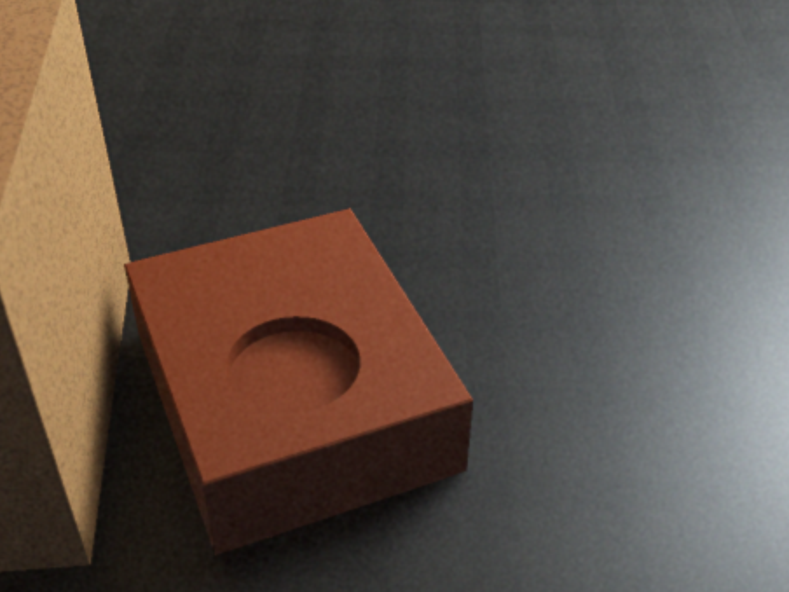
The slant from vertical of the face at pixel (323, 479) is 0°.
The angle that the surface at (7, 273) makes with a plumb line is 0°.
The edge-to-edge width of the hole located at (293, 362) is 1.3 in.
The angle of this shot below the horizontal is 42°.
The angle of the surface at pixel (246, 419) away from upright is 90°.
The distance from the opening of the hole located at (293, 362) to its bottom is 0.2 in.
